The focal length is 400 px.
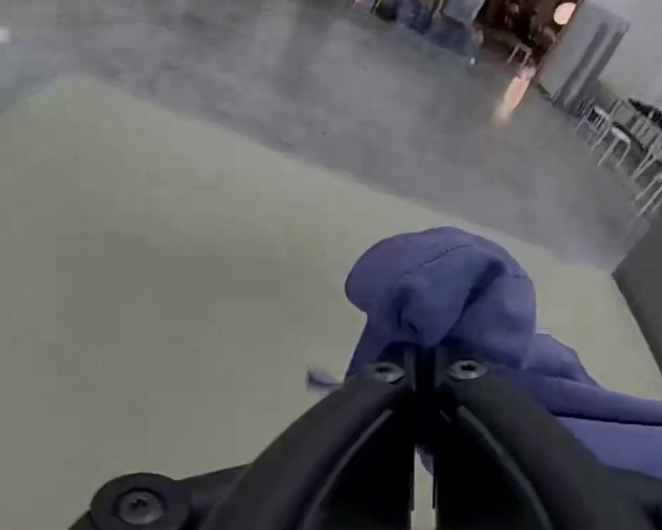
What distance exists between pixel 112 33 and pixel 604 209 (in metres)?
4.247

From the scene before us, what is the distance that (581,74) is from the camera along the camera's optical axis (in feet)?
15.850

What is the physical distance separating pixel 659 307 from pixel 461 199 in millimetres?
1410

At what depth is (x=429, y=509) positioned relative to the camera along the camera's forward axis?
0.573 m

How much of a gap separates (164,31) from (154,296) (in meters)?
2.571

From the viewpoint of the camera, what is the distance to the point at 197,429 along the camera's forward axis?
56.3cm

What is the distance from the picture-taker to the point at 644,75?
5195 mm

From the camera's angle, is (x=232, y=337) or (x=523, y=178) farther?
(x=523, y=178)

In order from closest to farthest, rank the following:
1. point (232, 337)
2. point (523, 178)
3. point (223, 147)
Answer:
point (232, 337)
point (223, 147)
point (523, 178)

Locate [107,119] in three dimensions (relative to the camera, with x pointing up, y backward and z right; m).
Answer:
(0.336, -0.914, -0.604)

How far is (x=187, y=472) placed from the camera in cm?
51.5

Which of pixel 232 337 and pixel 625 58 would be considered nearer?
pixel 232 337

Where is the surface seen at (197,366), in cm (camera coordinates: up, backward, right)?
(-16.8, -62.8, -21.6)

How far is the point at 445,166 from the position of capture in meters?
2.493

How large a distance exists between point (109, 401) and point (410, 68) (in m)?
4.141

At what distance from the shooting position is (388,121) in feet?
8.767

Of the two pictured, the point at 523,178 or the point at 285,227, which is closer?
the point at 285,227

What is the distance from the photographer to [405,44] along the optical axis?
175.54 inches

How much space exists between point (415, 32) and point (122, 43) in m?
4.496

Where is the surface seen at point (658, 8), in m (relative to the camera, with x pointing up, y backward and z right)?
(4.298, -4.290, 5.697)

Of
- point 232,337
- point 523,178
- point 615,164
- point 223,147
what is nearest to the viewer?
point 232,337

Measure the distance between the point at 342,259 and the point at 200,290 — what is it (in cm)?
32.2

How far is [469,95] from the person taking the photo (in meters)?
3.887
